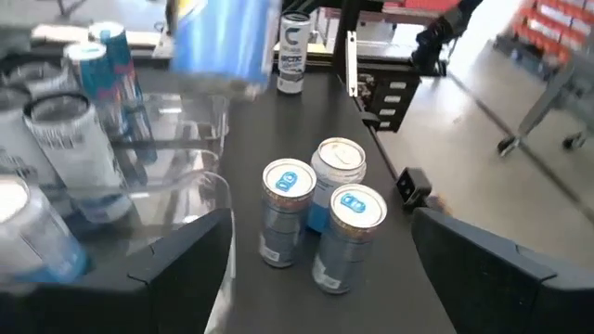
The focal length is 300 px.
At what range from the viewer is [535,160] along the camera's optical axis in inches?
79.94

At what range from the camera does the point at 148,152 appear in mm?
482

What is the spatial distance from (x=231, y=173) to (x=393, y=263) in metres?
0.268

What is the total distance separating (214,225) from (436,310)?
1.152ft

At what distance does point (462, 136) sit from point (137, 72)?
85.05 inches

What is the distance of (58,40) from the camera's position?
694 millimetres

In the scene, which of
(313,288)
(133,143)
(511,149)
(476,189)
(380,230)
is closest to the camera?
(313,288)

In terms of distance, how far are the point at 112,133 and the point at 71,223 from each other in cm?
18.3

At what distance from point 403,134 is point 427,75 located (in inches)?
52.83

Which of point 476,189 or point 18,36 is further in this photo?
point 476,189

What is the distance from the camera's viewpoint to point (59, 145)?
28.0cm

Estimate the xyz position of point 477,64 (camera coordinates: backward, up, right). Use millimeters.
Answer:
(-3278, 1162, 1957)

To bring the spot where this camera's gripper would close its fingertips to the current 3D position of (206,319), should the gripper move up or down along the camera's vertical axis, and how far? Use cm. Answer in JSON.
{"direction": "down", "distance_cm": 2.4}

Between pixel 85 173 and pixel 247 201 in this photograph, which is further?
pixel 247 201

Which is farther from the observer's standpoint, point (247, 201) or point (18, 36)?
point (18, 36)

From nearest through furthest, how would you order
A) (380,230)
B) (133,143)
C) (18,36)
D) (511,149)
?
1. (380,230)
2. (133,143)
3. (18,36)
4. (511,149)

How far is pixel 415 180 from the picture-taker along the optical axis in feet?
1.419

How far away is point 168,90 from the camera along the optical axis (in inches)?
24.38

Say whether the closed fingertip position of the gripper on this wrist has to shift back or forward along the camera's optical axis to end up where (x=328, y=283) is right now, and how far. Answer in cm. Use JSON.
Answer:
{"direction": "forward", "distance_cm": 22.4}

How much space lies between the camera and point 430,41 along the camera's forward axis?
2.504 feet

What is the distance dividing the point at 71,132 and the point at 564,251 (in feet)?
6.591

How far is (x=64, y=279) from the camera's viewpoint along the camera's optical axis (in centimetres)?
30.3

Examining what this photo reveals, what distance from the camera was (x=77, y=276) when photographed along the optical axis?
0.317 meters

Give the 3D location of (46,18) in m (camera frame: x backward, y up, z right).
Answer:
(-2.850, 1.456, -2.422)

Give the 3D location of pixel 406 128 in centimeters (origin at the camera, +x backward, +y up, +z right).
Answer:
(-217.1, 30.0, 77.6)

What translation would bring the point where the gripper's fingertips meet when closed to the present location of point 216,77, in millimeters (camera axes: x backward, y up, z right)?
(-5, 54, -42)

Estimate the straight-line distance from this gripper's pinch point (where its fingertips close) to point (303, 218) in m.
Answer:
0.207
